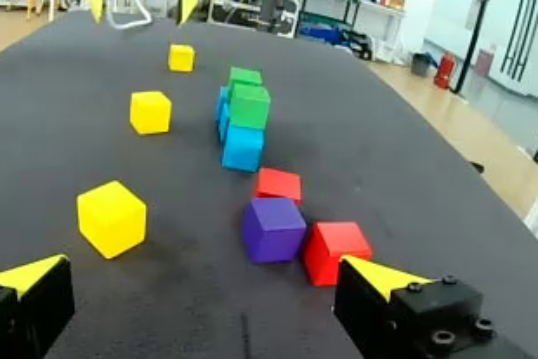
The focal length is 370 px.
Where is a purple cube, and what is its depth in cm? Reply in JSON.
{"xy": [273, 228], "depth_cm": 21.1}
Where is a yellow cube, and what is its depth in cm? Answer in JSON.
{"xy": [111, 214], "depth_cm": 19.7}
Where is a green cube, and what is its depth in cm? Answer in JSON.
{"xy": [250, 103], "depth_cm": 30.7}
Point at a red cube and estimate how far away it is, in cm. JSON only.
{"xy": [332, 241], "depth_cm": 20.6}
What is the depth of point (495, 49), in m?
3.344
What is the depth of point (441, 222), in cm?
28.6
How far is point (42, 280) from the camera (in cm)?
8.3
